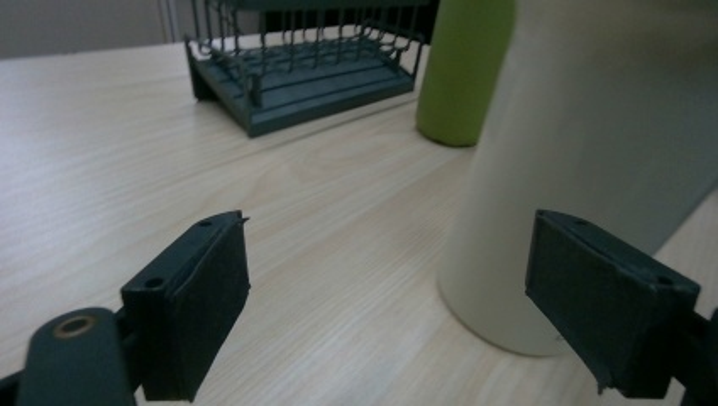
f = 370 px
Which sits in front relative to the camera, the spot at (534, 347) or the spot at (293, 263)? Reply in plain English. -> The spot at (534, 347) is closer.
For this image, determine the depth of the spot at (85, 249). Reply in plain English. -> Roughly 187 mm from the viewpoint.
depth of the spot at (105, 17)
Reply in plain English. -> The depth is 1403 mm.
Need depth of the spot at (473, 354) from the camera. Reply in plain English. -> Roughly 168 mm from the viewpoint.
